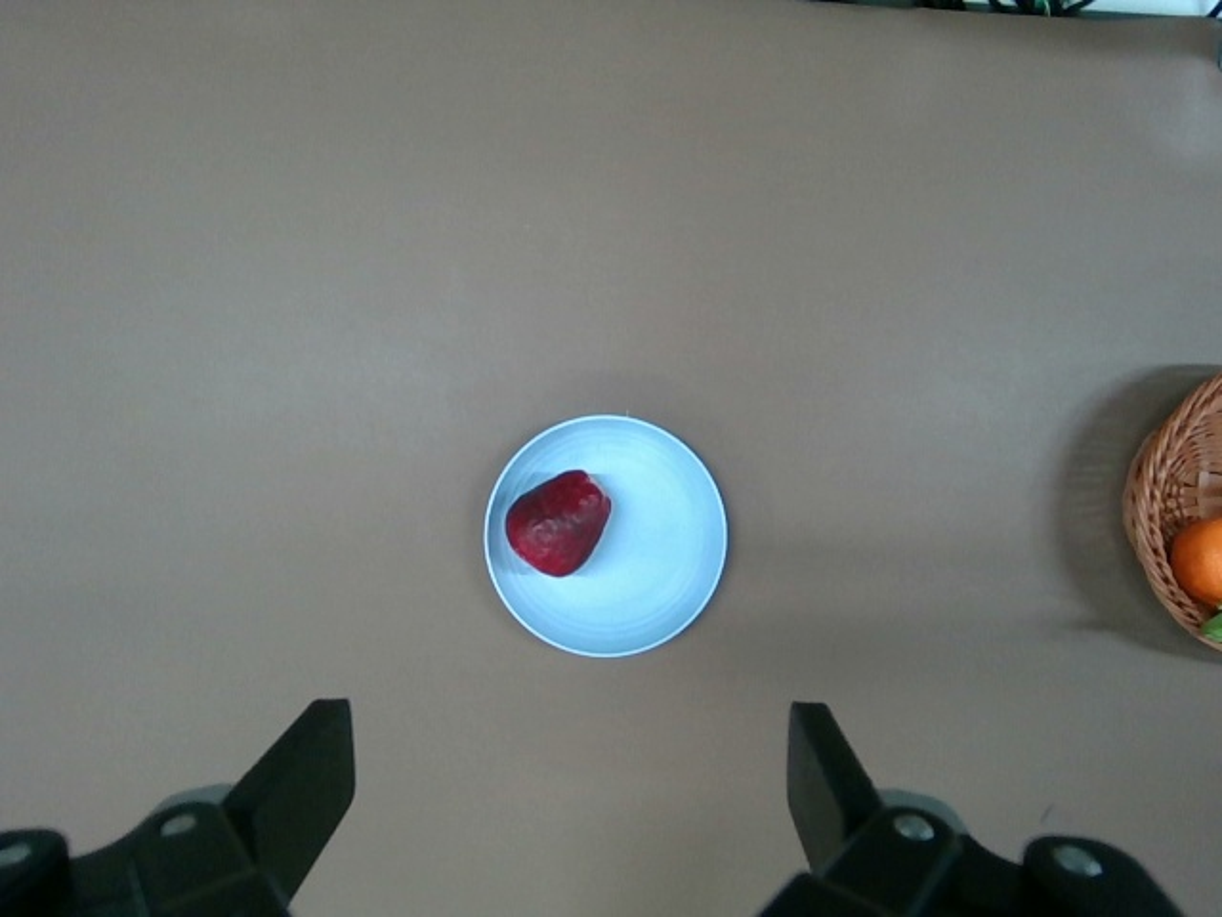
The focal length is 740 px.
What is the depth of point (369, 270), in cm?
62.4
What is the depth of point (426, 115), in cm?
62.2
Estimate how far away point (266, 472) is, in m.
0.627
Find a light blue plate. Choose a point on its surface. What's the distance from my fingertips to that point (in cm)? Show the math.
Where the fingertips would meet: pixel (570, 746), depth ≈ 16.4 cm
Light blue plate: pixel (652, 574), depth ≈ 62.1 cm
Forward = object depth - fingertip depth = 62.1 - 16.4 = 45.7 cm
Right of the fingertips ≈ 4.0 cm
Down from the fingertips ≈ 2.8 cm
Total distance = √(forward² + right² + down²) = √(45.7² + 4.0² + 2.8²) = 46.0 cm
